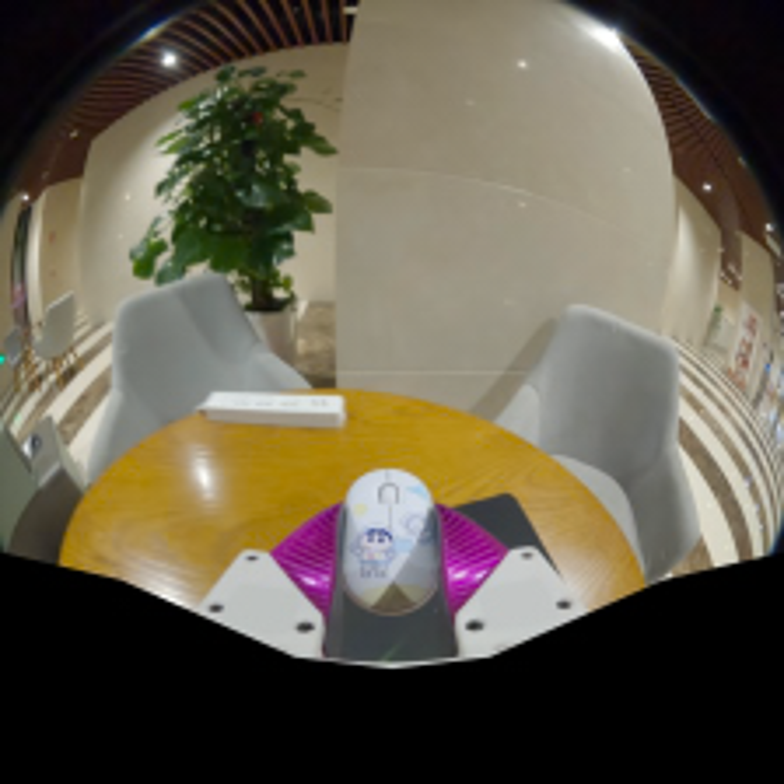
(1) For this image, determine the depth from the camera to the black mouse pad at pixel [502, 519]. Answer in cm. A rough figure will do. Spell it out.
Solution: Thirty-three centimetres.
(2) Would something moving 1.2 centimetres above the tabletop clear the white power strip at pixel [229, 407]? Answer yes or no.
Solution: No.
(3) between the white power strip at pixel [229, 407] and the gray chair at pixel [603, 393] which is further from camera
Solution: The gray chair.
